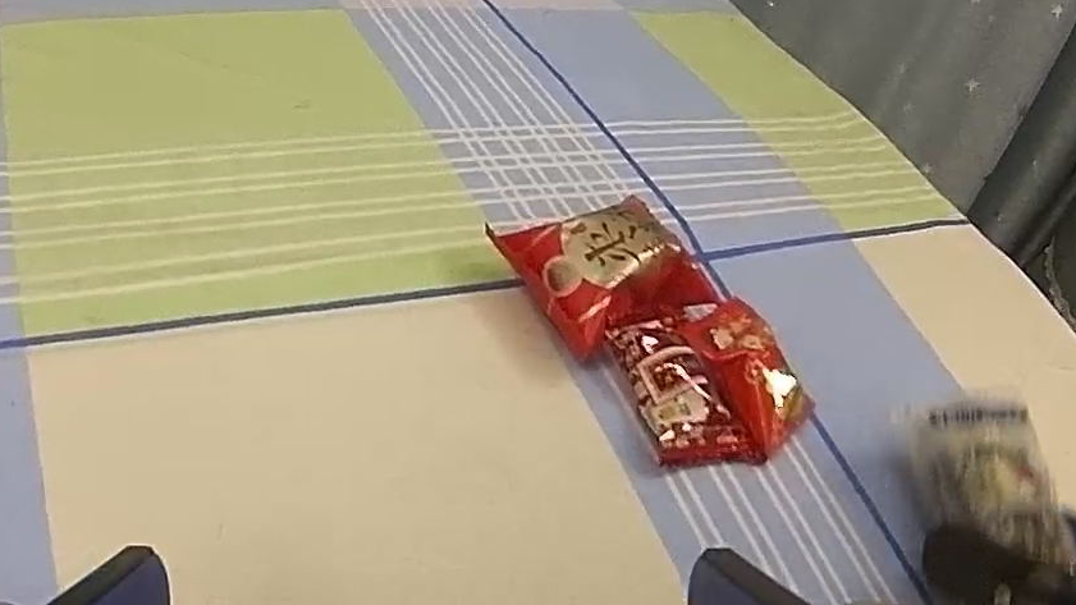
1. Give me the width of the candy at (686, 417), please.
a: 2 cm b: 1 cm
a
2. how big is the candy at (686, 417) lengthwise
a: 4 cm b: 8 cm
a
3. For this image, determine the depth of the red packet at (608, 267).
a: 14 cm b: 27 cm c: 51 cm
b
